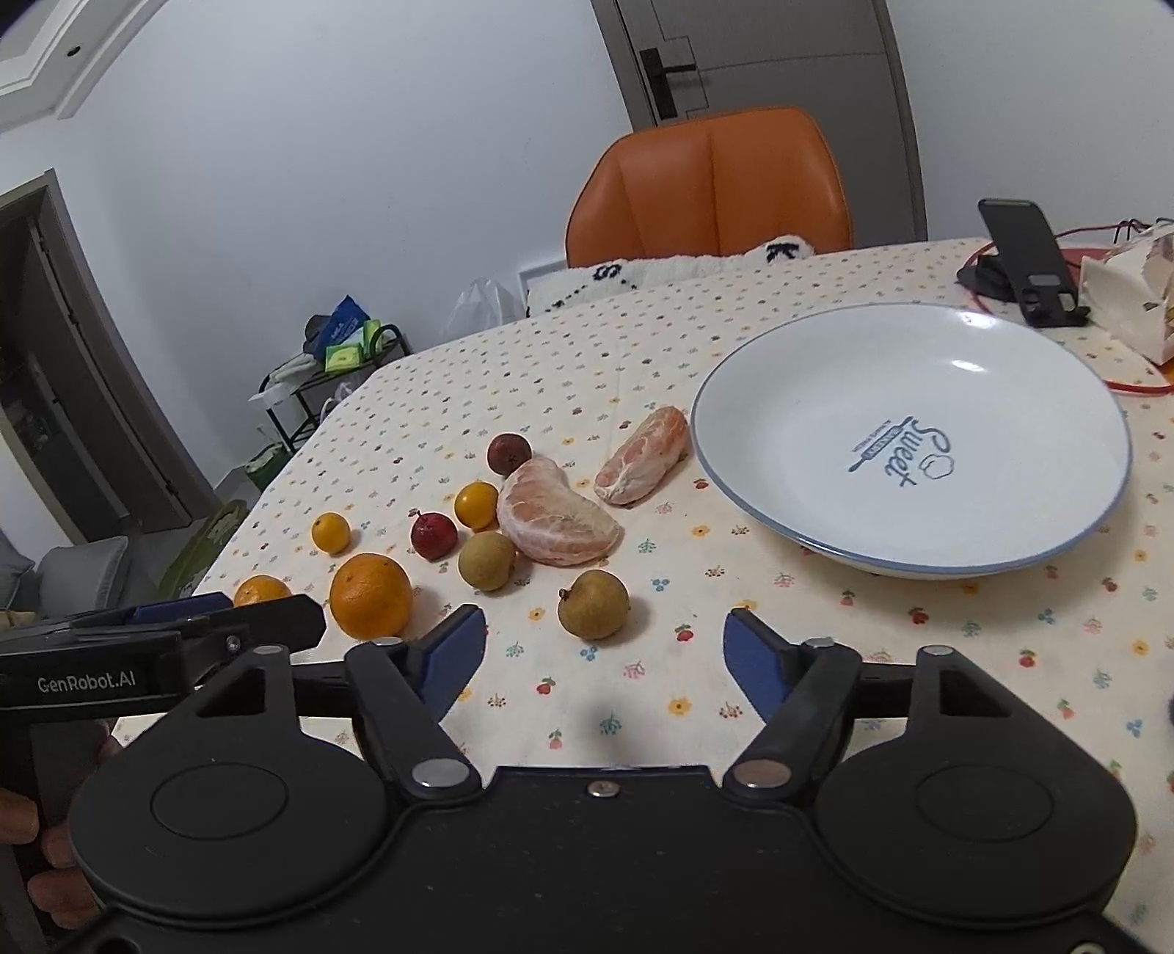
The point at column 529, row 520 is 20 mm above the tabletop.
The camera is 172 mm above the tabletop.
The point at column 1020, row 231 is 54 mm above the tabletop.
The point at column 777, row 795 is 109 mm above the tabletop.
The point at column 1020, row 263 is 35 mm above the tabletop.
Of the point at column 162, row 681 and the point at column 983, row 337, the point at column 983, row 337 is lower.
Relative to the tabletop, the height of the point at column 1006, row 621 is 0 mm.
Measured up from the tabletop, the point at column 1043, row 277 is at 26 mm.
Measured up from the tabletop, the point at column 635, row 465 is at 18 mm.
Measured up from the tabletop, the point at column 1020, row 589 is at 0 mm.
